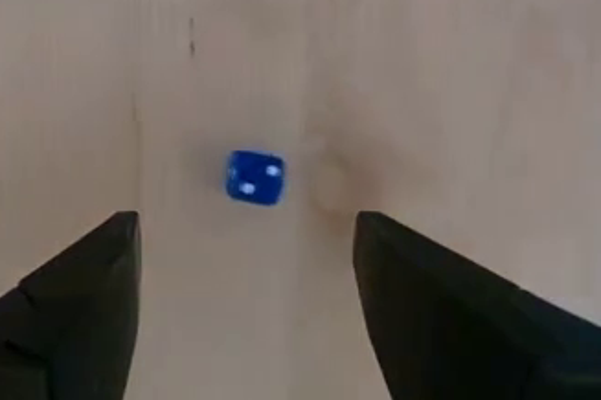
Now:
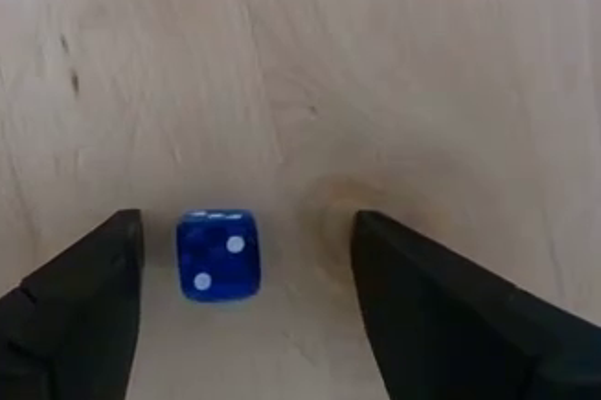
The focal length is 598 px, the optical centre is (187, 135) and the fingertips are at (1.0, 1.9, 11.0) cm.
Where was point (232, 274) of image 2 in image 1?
[267, 188]
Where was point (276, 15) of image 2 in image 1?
[324, 42]
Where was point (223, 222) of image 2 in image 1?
[265, 156]
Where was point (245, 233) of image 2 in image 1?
[278, 165]
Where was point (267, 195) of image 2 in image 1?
[289, 152]
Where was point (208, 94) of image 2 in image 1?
[271, 82]
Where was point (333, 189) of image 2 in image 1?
[328, 159]
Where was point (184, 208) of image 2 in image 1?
[236, 146]
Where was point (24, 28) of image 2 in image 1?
[171, 6]
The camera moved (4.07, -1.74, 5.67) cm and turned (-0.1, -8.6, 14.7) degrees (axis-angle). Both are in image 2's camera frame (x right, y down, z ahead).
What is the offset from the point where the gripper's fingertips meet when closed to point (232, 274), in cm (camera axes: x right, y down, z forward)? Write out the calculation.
Same point in image 1: (267, 188)
Lens distortion: small
With the camera's turn undone = (267, 188) rotated by (0.1, 8.6, -14.7) degrees = (371, 154)
Shift in x = 371 − 232 = 139 px
Pixels from centre = 371 − 187 = 184 px
Depth = (focal length × move right − pixels from centre × move ahead) / shift = (598 × 4.07 − 184 × 5.67) / 139 = (2433.86 − 1043.28) / 139 = 1390.58 / 139 = 10.0 cm
Right of the camera = (x − centre x) × depth / focal length = (232 − 187) × 10.0 / 598 = 0.8 cm
Down from the camera = (y − centre y) × depth / focal length = (274 − 135) × 10.0 / 598 = 2.3 cm
Offset = (right, down, depth) − fingertips = (0.8, 2.3, 10.0) − (1.0, 1.9, 11.0) = (-0.2, 0.4, -1.0) cm
Between the fingers? yes
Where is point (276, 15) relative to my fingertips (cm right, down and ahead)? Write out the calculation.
Same point in image 1: (324, 42)
Lens distortion: small
With the camera's turn undone = (324, 42) rotated by (0.1, 8.6, -14.7) degrees = (391, -8)
Shift in x = 391 − 276 = 115 px
Pixels from centre = 391 − 187 = 204 px
Depth = (focal length × move right − pixels from centre × move ahead) / shift = (598 × 4.07 − 204 × 5.67) / 115 = (2433.86 − 1156.68) / 115 = 1277.18 / 115 = 11.1 cm
Right of the camera = (x − centre x) × depth / focal length = (276 − 187) × 11.1 / 598 = 1.7 cm
Down from the camera = (y − centre y) × depth / focal length = (15 − 135) × 11.1 / 598 = -2.2 cm
Offset = (right, down, depth) − fingertips = (1.7, -2.2, 11.1) − (1.0, 1.9, 11.0) = (0.7, -4.1, 0.1) cm
Between the fingers? no
